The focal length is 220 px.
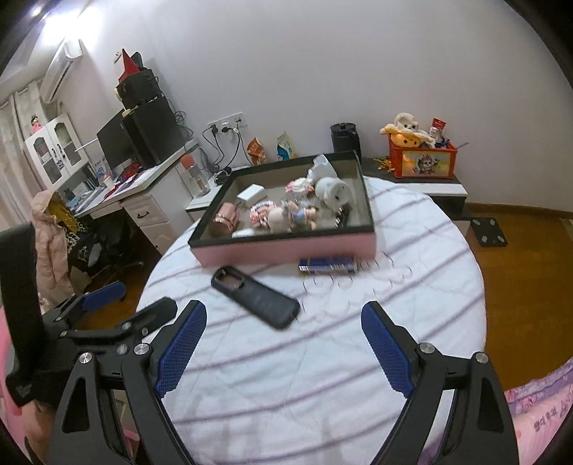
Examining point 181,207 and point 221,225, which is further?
point 181,207

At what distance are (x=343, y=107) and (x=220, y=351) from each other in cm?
116.4

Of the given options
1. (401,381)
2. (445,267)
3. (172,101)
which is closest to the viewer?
(401,381)

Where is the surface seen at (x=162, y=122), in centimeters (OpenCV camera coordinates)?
(-70.0, -71.8, 99.8)

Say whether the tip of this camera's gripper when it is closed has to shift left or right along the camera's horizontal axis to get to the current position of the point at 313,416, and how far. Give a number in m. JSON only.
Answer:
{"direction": "right", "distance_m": 0.030}

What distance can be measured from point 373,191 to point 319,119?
33.70 inches

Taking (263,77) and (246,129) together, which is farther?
(246,129)

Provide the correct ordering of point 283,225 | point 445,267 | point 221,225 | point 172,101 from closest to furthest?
point 445,267, point 283,225, point 221,225, point 172,101

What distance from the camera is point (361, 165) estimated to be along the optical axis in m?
1.070

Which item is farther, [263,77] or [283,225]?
[263,77]

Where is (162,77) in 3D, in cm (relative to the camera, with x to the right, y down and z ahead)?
(-75.3, -105.7, 92.5)

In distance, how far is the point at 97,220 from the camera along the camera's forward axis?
4.506 ft

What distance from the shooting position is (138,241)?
1.732 metres

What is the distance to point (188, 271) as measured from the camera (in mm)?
368

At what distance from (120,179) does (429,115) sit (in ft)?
6.423

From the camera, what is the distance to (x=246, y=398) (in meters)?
0.198

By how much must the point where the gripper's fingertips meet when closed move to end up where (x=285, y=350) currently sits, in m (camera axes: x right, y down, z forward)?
(0.003, 0.082, 0.102)

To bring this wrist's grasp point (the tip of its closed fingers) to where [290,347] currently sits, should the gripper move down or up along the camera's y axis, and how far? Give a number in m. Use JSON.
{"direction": "down", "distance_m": 0.079}

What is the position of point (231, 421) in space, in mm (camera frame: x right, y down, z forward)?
(-55, 191, 179)

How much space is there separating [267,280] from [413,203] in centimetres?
27.8

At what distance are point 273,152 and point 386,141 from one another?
2.169 ft

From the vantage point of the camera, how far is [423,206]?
1.053 feet

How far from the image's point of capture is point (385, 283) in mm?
254

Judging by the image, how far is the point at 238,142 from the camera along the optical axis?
3.890 ft

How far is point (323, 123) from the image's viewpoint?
1.039 meters

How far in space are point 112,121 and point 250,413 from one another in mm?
1804

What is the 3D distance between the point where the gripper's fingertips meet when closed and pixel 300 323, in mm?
136
